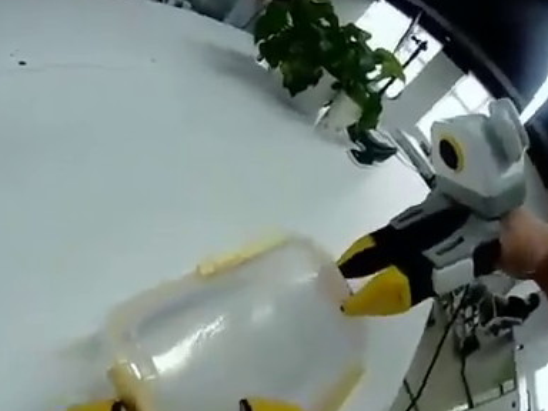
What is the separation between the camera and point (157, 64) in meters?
0.45

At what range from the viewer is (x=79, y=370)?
0.13 metres

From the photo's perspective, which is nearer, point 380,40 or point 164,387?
point 164,387

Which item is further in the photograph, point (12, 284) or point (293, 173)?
point (293, 173)

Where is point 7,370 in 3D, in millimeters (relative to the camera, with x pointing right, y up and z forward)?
(-144, -88, 100)

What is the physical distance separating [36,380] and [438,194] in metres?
0.34

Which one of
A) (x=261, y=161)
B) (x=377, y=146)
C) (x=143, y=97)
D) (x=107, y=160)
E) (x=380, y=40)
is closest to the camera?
(x=107, y=160)

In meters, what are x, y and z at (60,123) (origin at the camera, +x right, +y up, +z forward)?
(-0.204, 0.094, 0.242)

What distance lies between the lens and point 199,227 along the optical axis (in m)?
0.27

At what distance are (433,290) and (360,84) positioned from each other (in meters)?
0.57

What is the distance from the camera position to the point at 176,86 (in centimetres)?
43.1

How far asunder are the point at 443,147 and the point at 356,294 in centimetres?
13.6

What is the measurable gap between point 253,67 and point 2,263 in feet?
2.49

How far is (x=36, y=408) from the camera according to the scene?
9.8 centimetres

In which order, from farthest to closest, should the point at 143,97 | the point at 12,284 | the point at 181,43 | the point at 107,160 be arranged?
1. the point at 181,43
2. the point at 143,97
3. the point at 107,160
4. the point at 12,284

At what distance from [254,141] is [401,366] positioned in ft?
1.27

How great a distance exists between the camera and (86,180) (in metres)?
0.22

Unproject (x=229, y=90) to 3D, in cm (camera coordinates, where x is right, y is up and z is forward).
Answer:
(-7.3, 21.8, 54.0)

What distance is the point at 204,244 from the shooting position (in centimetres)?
25.9

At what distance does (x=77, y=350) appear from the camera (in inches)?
5.41

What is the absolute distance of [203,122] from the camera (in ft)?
1.31

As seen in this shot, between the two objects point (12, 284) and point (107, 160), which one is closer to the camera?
point (12, 284)

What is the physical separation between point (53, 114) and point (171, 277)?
214mm
